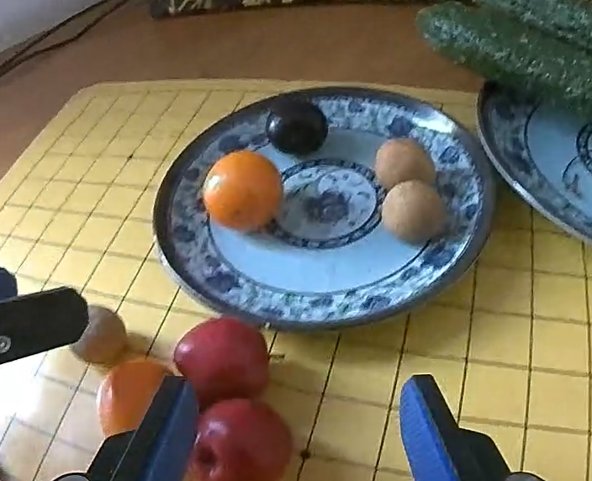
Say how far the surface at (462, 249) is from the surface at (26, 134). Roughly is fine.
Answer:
About 305 millimetres.
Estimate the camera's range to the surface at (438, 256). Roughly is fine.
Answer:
About 198 millimetres.
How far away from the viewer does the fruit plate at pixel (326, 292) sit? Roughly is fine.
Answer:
About 197 millimetres.
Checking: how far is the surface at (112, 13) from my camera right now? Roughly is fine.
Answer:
About 464 millimetres.
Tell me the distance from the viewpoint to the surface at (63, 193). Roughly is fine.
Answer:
About 271 millimetres.
